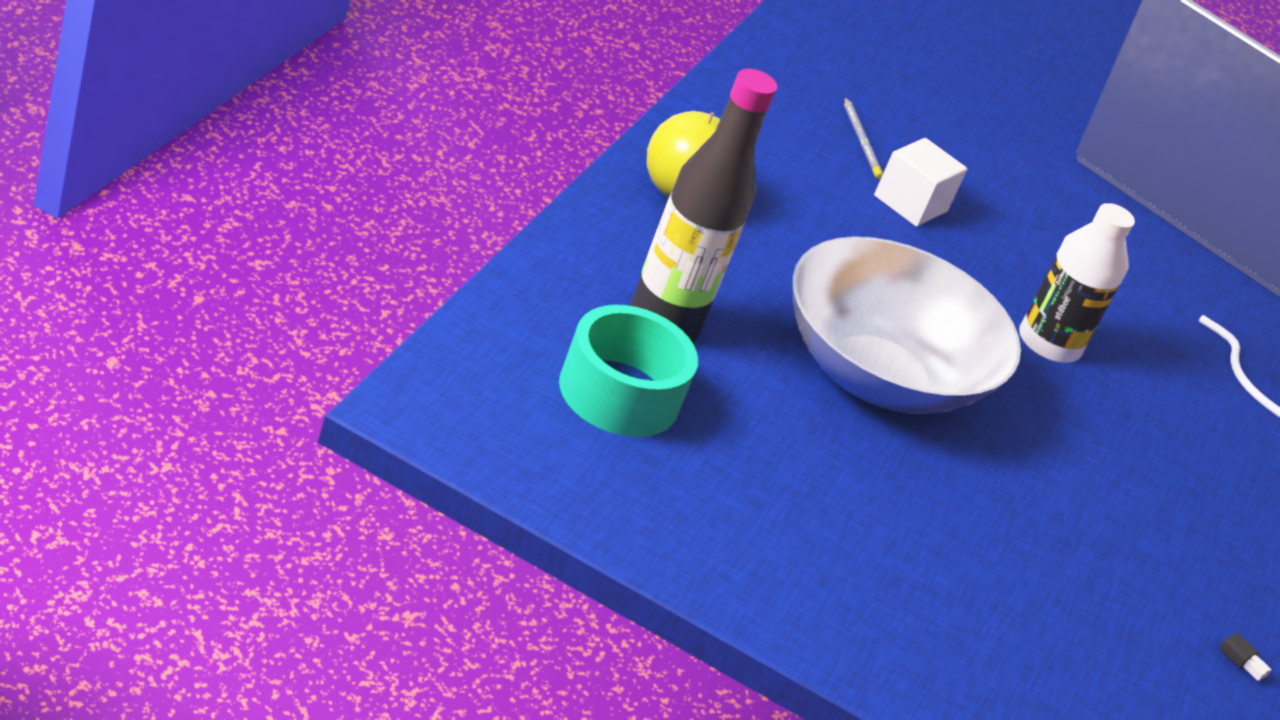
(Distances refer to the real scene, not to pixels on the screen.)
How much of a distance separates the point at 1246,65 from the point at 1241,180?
0.372ft

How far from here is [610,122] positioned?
3185 mm

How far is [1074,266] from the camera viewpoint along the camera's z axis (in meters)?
1.861

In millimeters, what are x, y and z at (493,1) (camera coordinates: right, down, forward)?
(-215, -526, 3342)

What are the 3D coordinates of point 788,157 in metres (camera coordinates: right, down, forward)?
(0.133, -0.181, 2.034)

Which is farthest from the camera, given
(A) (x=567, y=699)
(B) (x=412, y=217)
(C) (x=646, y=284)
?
(B) (x=412, y=217)

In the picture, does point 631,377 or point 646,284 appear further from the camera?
point 646,284

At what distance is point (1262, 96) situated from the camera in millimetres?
2011

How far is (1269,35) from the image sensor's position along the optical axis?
4035 millimetres

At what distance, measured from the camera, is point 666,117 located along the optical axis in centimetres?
202.5

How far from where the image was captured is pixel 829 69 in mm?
2176

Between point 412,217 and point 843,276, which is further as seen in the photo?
point 412,217

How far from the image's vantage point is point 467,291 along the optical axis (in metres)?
1.749

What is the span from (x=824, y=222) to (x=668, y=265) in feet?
0.921

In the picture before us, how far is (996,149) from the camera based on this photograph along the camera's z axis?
215.3 cm

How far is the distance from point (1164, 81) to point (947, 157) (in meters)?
0.225

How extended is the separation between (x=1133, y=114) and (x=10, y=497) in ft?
3.858

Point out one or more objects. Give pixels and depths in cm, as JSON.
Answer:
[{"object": "plug", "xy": [1244, 656], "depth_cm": 166.8}, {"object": "bottle", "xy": [706, 212], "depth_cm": 169.2}]
